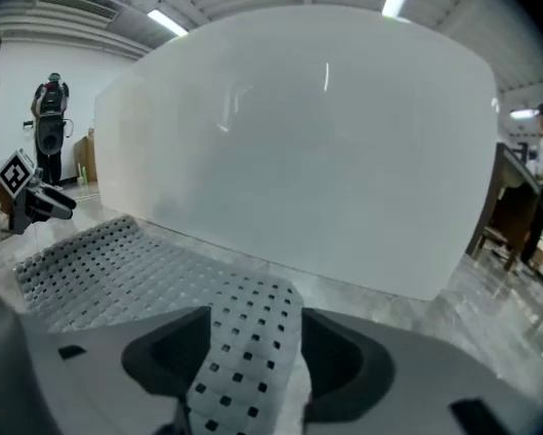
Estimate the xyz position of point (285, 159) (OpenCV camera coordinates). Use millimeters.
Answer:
(41, -167, 435)

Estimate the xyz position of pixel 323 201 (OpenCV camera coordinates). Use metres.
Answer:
(0.151, -0.047, 0.445)

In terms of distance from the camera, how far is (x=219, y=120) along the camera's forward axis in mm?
431

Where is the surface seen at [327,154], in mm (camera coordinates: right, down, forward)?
(159, -178, 417)

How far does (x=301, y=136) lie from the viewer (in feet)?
1.363

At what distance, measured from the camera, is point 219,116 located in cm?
42.8

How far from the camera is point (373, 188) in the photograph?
41.6cm

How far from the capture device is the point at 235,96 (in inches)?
16.04

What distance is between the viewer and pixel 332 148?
411 millimetres

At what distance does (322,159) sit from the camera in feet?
1.383

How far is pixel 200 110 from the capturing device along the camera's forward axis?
16.89 inches

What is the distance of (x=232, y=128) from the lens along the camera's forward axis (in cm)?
43.3
